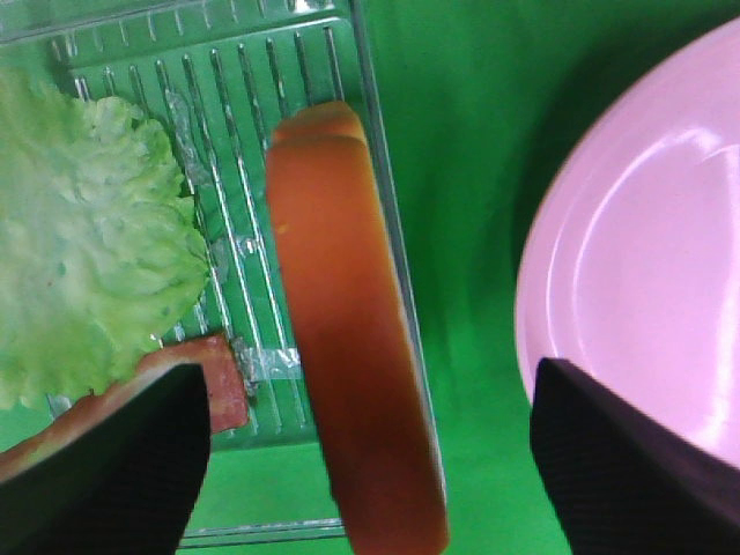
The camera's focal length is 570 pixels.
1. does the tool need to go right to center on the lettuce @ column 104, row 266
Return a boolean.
False
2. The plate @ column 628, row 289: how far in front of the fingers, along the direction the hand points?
9.8 cm.
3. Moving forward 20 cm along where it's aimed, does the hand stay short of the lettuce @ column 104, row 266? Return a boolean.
False
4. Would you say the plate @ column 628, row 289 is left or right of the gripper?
Right.
